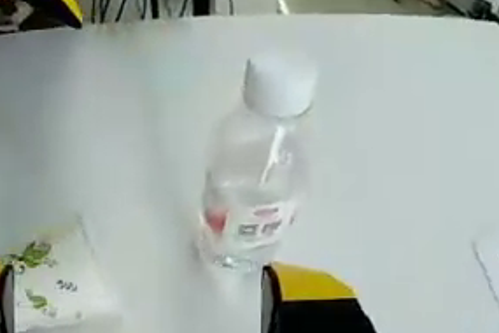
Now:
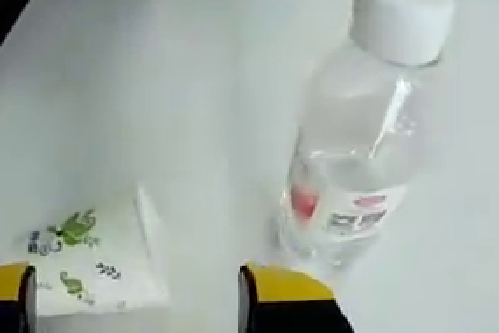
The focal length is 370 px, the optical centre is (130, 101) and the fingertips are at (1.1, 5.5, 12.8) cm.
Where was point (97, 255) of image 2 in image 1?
[56, 273]
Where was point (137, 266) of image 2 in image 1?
[91, 280]
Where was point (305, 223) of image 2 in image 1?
[219, 235]
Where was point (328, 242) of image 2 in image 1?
[240, 250]
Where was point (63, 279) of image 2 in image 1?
[29, 296]
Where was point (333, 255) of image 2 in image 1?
[248, 260]
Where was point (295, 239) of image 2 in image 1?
[212, 251]
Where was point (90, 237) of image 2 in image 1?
[49, 259]
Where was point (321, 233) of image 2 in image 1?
[233, 242]
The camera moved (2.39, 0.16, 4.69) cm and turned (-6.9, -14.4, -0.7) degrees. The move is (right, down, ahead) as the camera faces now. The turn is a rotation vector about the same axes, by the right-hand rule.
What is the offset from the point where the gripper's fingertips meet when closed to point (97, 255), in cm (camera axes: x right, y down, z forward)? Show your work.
Match in image 1: (56, 273)
Lens distortion: too large to triangulate
Depth ≈ 16.9 cm
Right of the camera ≈ -1.6 cm
Down from the camera ≈ 7.5 cm
Offset = (right, down, depth) - fingertips = (-1.6, 7.5, 16.9) - (1.1, 5.5, 12.8) = (-2.7, 2.0, 4.1) cm
Would closing now pinch that exact spot? no
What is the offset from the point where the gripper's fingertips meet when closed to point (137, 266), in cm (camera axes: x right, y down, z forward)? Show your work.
Match in image 1: (91, 280)
Lens distortion: too large to triangulate
Depth ≈ 16.6 cm
Right of the camera ≈ 0.3 cm
Down from the camera ≈ 8.0 cm
Offset = (right, down, depth) - fingertips = (0.3, 8.0, 16.6) - (1.1, 5.5, 12.8) = (-0.8, 2.5, 3.8) cm
Would closing now pinch that exact spot? no
